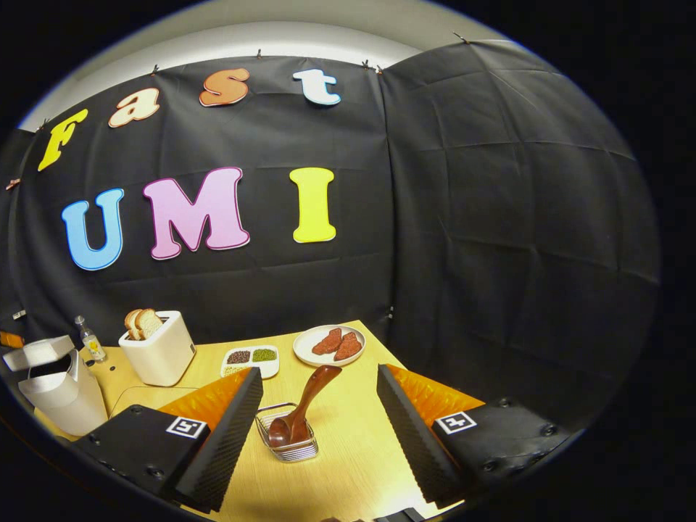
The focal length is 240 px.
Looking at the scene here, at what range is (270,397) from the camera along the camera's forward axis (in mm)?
394

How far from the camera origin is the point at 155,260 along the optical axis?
1.890 ft

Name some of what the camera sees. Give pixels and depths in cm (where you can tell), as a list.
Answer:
- wire chopstick holder (290, 442)
- rice cooker (58, 387)
- wooden spoon (304, 406): 25.5 cm
- plate (330, 345): 59.7 cm
- divided dish (250, 359): 52.2 cm

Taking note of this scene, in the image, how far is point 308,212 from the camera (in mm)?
809

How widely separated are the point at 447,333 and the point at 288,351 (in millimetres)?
604

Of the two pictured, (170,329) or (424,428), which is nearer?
(424,428)

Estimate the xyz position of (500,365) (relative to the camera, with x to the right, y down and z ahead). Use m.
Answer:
(0.570, 0.408, 0.616)

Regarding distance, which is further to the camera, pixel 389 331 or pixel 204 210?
pixel 389 331

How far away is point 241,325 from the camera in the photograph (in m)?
0.747

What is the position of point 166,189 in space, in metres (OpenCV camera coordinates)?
(-0.587, -0.281, 0.556)

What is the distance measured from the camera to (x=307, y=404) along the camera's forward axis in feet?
0.842

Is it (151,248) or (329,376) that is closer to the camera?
(329,376)

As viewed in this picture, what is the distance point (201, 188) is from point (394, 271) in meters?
0.861

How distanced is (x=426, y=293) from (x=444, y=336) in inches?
8.32

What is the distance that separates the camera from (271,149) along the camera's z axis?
0.712m

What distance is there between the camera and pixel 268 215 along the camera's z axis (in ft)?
2.444

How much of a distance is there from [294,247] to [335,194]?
0.907ft

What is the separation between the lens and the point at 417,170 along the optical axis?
850 mm
